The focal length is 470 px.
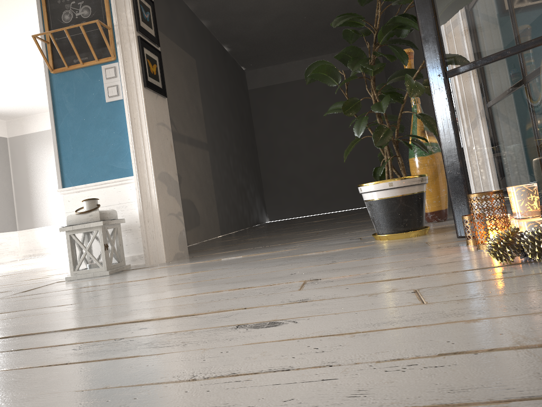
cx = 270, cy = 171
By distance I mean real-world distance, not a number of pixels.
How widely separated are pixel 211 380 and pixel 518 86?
1475 mm

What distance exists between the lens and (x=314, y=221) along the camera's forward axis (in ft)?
19.2

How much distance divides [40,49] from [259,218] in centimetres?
551

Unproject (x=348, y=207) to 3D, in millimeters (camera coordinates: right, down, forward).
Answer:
(1456, 675, 8793)

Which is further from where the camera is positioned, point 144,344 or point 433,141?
point 433,141

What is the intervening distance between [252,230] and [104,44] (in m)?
3.37

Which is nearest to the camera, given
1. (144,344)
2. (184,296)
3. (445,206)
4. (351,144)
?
(144,344)

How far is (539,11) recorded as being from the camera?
1.57m

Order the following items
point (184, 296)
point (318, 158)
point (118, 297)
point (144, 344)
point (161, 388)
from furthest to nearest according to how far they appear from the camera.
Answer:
point (318, 158)
point (118, 297)
point (184, 296)
point (144, 344)
point (161, 388)

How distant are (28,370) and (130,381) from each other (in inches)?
12.2

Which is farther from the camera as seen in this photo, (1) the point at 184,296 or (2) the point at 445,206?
(2) the point at 445,206

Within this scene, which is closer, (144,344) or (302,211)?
(144,344)

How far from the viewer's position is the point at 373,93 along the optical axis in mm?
2456

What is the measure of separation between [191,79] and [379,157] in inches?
142

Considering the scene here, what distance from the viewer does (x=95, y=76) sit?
3.23 m

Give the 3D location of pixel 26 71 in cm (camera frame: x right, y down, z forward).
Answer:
(-391, -160, 748)

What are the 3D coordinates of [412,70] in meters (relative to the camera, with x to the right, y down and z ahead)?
(0.72, -0.52, 2.40)

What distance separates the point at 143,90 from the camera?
10.3ft

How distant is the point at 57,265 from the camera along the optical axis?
4.79 meters

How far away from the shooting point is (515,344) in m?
0.66

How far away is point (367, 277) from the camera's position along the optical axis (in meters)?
1.37

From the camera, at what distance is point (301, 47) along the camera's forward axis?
841 centimetres

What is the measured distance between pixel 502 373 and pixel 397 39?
83.6 inches
